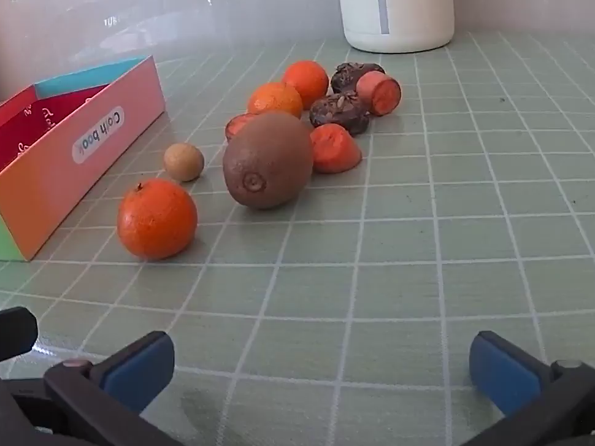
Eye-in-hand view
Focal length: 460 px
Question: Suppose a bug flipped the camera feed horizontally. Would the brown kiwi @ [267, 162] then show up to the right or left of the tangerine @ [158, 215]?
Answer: left

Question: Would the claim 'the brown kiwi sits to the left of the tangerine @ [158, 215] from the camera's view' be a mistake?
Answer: yes

